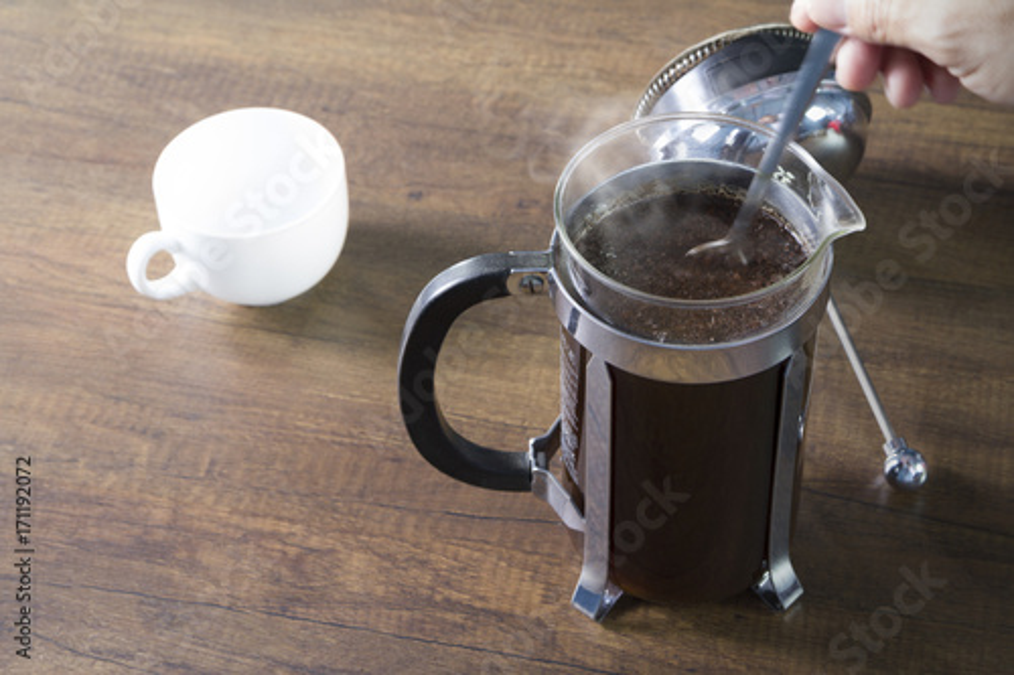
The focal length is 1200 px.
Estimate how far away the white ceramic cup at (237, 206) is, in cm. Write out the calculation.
Edge pixels: (131, 245), (344, 245)
Real size ~ 15.5 cm
Size in the image = 344 - 131 = 213 px
Depth = focal length * real size / size in the image = 1200 * 15.5 / 213 = 87.3 cm
